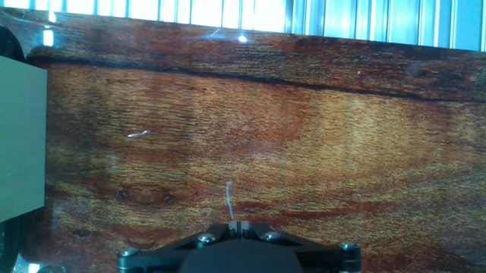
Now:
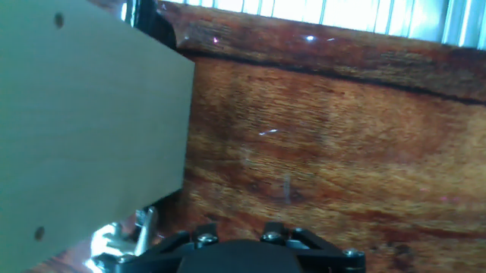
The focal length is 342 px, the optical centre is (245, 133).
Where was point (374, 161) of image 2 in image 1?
[240, 153]
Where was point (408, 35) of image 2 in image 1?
[259, 28]
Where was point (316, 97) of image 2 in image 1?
[178, 95]
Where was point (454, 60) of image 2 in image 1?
[302, 49]
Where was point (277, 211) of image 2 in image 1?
[149, 217]
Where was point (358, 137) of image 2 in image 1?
[224, 131]
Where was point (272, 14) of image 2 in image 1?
[126, 14]
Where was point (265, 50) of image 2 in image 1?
[121, 51]
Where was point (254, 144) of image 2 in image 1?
[120, 150]
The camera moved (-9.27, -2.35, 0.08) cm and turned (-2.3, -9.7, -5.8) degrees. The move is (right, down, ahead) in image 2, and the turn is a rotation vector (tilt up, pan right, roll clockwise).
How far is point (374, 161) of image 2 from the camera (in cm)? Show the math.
Match in image 1: (240, 153)
Lens distortion: small
With the camera's turn undone = (240, 153) rotated by (2.3, 9.7, 5.8) degrees = (297, 142)
Parallax in x = 297 - 374 = -77 px
Pixels from centre = 297 - 245 = 52 px
Depth = (focal length · move right - pixels from centre · move ahead) / parallax = (342 · (-9.27) - 52 · 0.08) / (-77) = (-3170.34 - 4.16) / (-77) = -3174.5 / (-77) = 41.2 cm
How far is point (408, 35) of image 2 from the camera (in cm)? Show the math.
Match in image 1: (259, 28)
Lens distortion: small
With the camera's turn undone = (259, 28) rotated by (2.3, 9.7, 5.8) degrees = (330, 15)
Parallax in x = 330 - 408 = -78 px
Pixels from centre = 330 - 245 = 85 px
Depth = (focal length · move right - pixels from centre · move ahead) / parallax = (342 · (-9.27) - 85 · 0.08) / (-78) = (-3170.34 - 6.8) / (-78) = -3177.14 / (-78) = 40.7 cm
